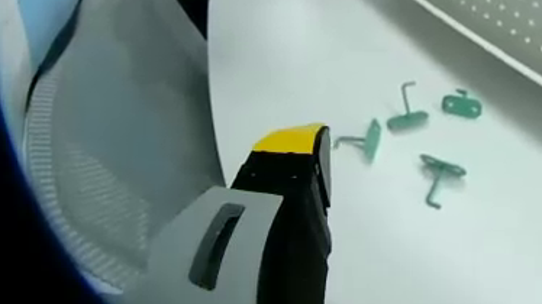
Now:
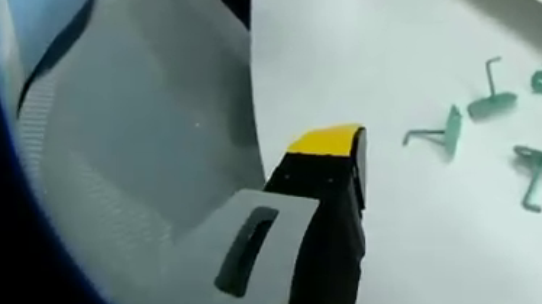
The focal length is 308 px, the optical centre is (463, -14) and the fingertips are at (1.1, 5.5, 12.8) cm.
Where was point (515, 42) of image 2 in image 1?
[433, 68]
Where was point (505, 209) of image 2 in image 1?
[411, 204]
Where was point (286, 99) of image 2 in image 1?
[240, 106]
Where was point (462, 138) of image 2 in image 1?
[381, 146]
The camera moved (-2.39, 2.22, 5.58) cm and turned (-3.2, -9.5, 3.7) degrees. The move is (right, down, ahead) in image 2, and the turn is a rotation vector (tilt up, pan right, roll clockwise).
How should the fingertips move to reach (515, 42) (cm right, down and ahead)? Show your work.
Same point in image 1: (433, 68)
Lens distortion: small
Corrected for the turn = (433, 68) rotated by (3.2, 9.5, -3.7) degrees = (489, 50)
Disparity in x = 489 - 515 = -26 px
Pixels from centre = 489 - 463 = 26 px
Depth = (focal length * move right - pixels from centre * move ahead) / disparity = (308 * (-2.39) - 26 * 5.58) / (-26) = (-736.12 - 145.08) / (-26) = -881.2 / (-26) = 33.9 cm
Right of the camera ~ 5.9 cm
Down from the camera ~ 6.4 cm
Offset = (right, down, depth) - fingertips = (5.9, 6.4, 33.9) - (1.1, 5.5, 12.8) = (4.8, 0.9, 21.1) cm
If I closed now, would that point be between the fingertips? no
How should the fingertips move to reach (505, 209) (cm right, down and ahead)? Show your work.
Same point in image 1: (411, 204)
Lens distortion: too large to triangulate
Depth by eye ~ 16.6 cm
Right of the camera ~ 2.8 cm
Down from the camera ~ 15.0 cm
Offset = (right, down, depth) - fingertips = (2.8, 15.0, 16.6) - (1.1, 5.5, 12.8) = (1.7, 9.5, 3.8) cm
If I closed now, would that point be between the fingertips? no
